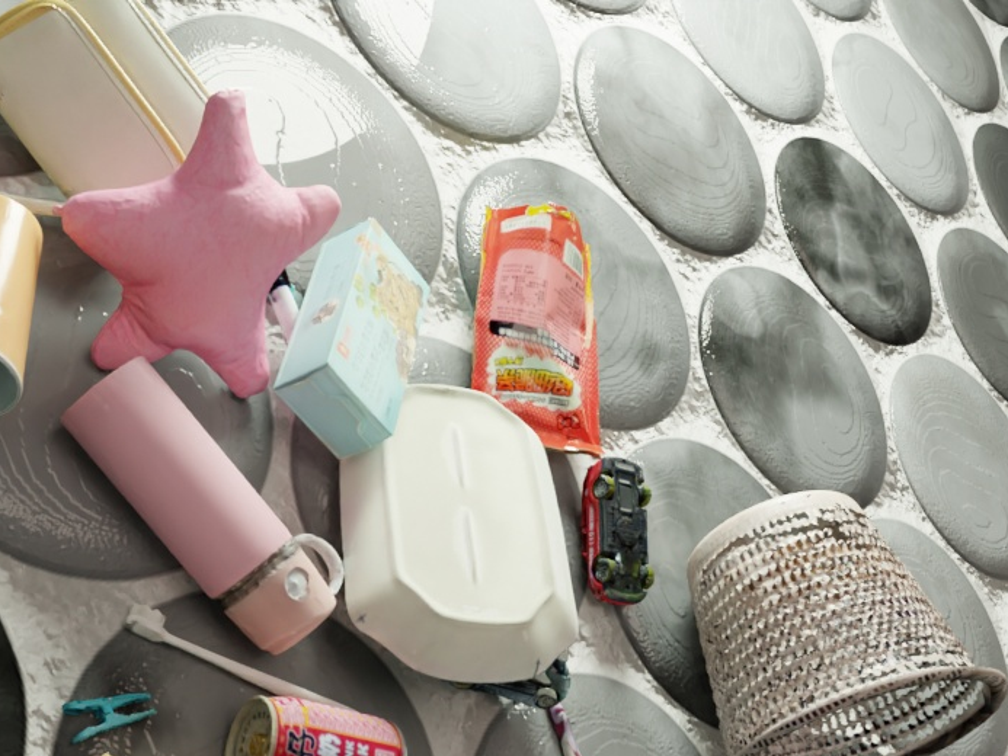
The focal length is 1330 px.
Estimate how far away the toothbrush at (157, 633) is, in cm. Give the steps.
Opposite edges: (129, 610), (351, 709)
Physical size parallel to the image plane ~ 15.3 cm
Size in the image = sqrt((351 - 129)**2 + (709 - 610)**2) = 243 px
Distance = focal length * physical size / size in the image = 1330 * 15.3 / 243 = 83.7 cm
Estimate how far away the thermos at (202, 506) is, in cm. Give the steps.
Opposite edges: (89, 388), (321, 625)
Physical size parallel to the image plane ~ 20.8 cm
Size in the image = sqrt((321 - 89)**2 + (625 - 388)**2) = 332 px
Distance = focal length * physical size / size in the image = 1330 * 20.8 / 332 = 83.3 cm
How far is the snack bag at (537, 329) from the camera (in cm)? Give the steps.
Opposite edges: (537, 204), (549, 449)
Physical size parallel to the image plane ~ 20.0 cm
Size in the image = sqrt((549 - 537)**2 + (449 - 204)**2) = 245 px
Distance = focal length * physical size / size in the image = 1330 * 20.0 / 245 = 108.6 cm
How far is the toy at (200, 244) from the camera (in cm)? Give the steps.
Opposite edges: (235, 90), (235, 396)
Physical size parallel to the image plane ~ 19.6 cm
Size in the image = 396 - 90 = 306 px
Distance = focal length * physical size / size in the image = 1330 * 19.6 / 306 = 85.2 cm
